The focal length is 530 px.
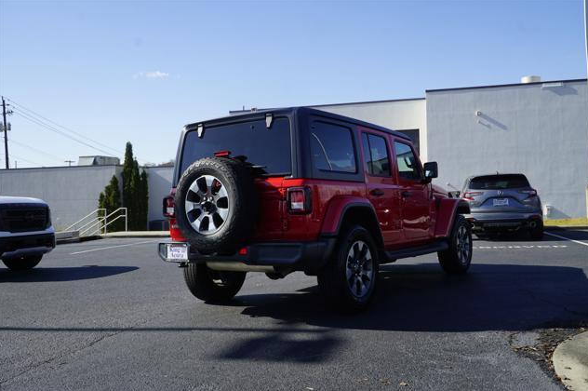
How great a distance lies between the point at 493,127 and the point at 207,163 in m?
24.3

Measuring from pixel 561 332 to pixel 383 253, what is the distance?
2.00m

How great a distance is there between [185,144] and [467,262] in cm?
489

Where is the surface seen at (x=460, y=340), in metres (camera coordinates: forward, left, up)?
(4.42, -1.39, -1.21)

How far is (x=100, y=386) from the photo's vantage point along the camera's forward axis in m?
3.46

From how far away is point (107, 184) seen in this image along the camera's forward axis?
34.3 metres

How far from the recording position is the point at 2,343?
15.3 feet

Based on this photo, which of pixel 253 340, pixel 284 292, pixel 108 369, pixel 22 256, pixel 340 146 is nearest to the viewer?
pixel 108 369

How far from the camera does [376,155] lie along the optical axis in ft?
20.8

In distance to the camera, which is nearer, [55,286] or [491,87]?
[55,286]

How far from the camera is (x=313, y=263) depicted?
4815 millimetres

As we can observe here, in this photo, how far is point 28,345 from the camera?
4533mm

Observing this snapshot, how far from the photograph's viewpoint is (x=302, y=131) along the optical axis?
16.6 feet

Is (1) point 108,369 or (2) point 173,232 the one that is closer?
(1) point 108,369

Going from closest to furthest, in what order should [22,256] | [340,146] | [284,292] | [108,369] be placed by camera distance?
[108,369]
[340,146]
[284,292]
[22,256]

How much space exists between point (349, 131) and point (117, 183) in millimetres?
29729

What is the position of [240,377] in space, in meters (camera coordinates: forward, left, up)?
(3.57, 0.36, -1.24)

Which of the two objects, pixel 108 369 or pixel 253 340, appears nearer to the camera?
pixel 108 369

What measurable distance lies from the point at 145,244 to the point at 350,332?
12311 millimetres

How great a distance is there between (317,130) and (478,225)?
8.66 metres

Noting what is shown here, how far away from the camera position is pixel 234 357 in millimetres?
4042

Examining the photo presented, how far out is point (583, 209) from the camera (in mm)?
25474

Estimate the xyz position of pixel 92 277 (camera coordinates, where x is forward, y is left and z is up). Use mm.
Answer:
(8691, 3323, -1358)
